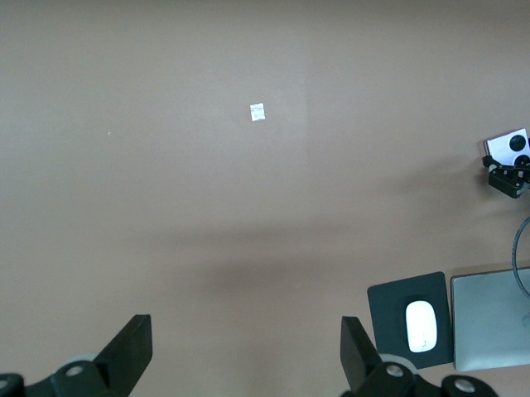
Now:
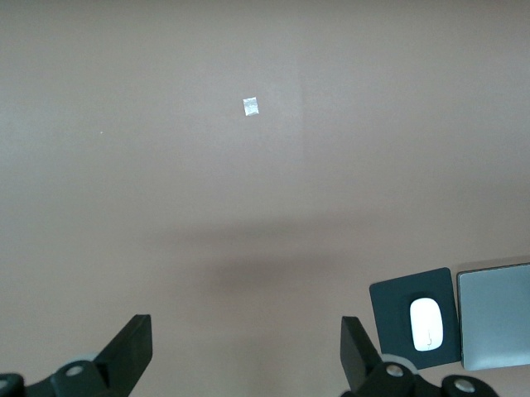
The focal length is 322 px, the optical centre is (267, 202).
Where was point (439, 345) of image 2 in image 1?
[433, 346]
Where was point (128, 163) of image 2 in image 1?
[135, 164]
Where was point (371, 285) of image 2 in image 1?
[369, 288]
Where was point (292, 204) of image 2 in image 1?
[295, 208]
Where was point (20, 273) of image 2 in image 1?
[21, 271]
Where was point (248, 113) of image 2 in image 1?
[254, 119]
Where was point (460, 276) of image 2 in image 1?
[454, 280]
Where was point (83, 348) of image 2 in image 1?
[81, 348]
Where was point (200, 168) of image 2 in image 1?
[206, 170]
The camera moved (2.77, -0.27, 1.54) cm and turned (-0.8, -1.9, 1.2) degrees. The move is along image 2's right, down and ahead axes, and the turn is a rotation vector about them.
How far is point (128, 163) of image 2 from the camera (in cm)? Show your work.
Same point in image 1: (135, 164)
Lens distortion: small
With the camera's turn undone = (135, 164) rotated by (0.8, 1.9, -1.2) degrees = (146, 163)
Shift in x = 146 − 128 = 18 px
Pixels from centre = 146 − 267 = -121 px
Depth = (focal length × move right − pixels from centre × move ahead) / shift = (322 × 2.77 − (-121) × 1.54) / 18 = (891.94 − (-186.34)) / 18 = 1078.28 / 18 = 59.9 cm
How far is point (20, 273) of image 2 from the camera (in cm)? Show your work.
Same point in image 1: (21, 271)
Lens distortion: small
With the camera's turn undone = (21, 271) rotated by (0.8, 1.9, -1.2) degrees = (40, 270)
Shift in x = 40 − 20 = 20 px
Pixels from centre = 40 − 267 = -227 px
Depth = (focal length × move right − pixels from centre × move ahead) / shift = (322 × 2.77 − (-227) × 1.54) / 20 = (891.94 − (-349.58)) / 20 = 1241.52 / 20 = 62.1 cm
